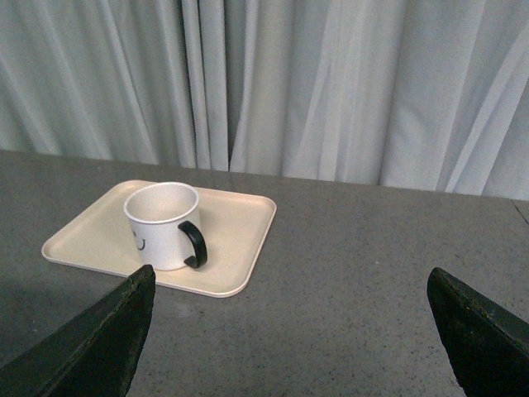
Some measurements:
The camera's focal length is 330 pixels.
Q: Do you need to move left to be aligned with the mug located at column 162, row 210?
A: Yes
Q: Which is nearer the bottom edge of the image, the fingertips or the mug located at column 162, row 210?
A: The fingertips
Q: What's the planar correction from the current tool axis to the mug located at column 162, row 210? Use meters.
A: left 0.158; down 0.181
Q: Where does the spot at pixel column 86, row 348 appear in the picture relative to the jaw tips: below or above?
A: Below
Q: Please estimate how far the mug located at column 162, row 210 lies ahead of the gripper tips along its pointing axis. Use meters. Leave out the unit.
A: 0.333
